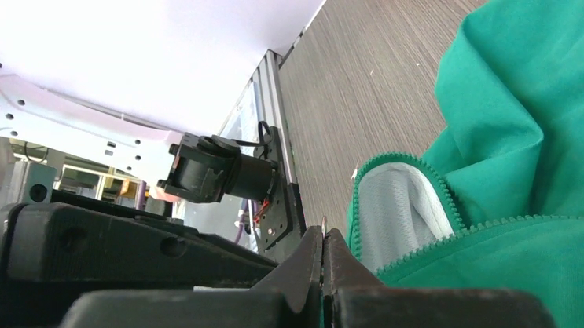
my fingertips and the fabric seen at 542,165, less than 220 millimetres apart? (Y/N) Y
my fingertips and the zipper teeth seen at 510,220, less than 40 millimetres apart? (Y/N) N
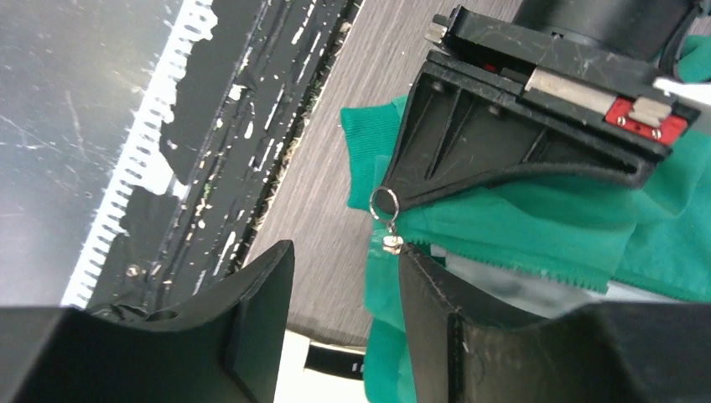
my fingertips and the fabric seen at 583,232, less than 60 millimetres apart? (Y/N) N
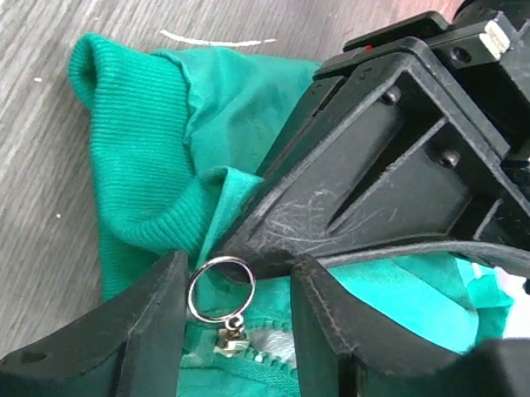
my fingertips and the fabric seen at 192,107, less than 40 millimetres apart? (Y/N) N
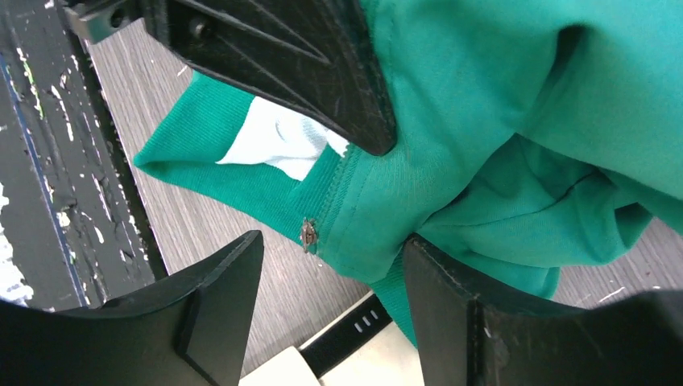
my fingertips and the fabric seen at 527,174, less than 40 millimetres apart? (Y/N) N
